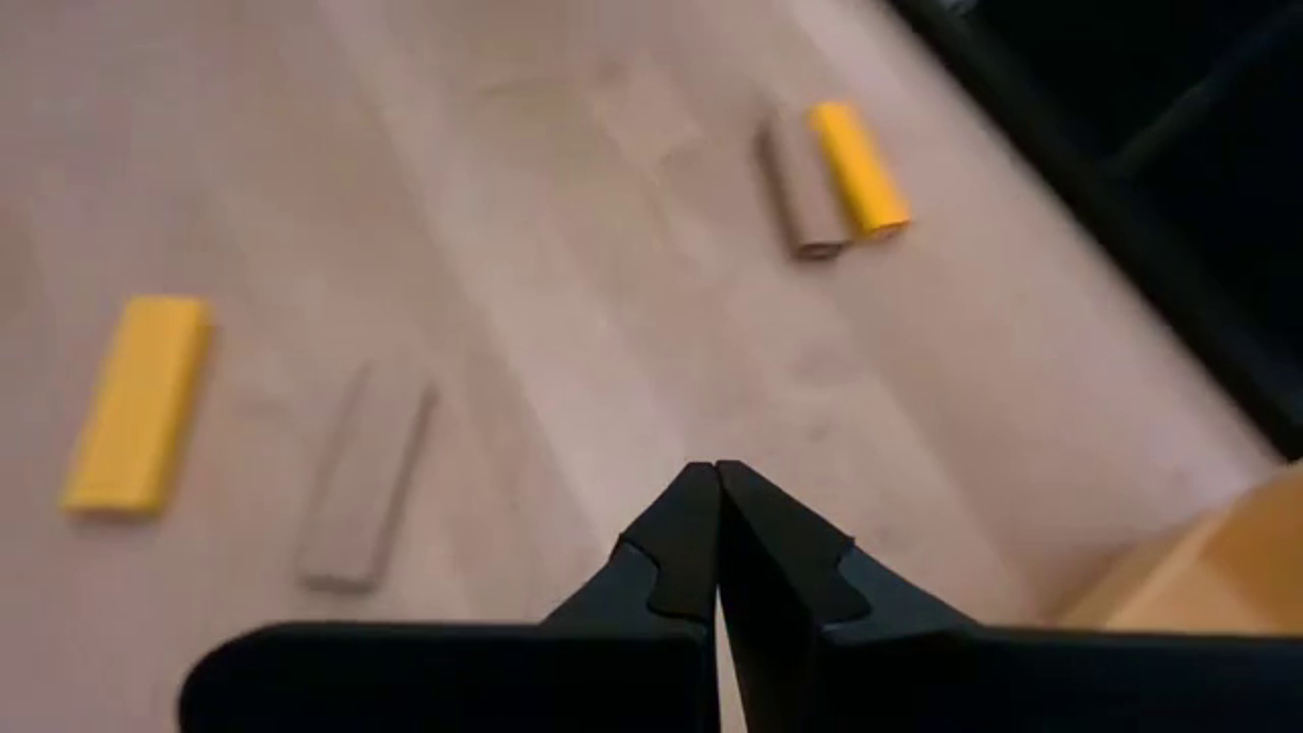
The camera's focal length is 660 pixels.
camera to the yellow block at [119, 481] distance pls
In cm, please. 20.2 cm
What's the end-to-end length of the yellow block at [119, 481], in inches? 2.9 in
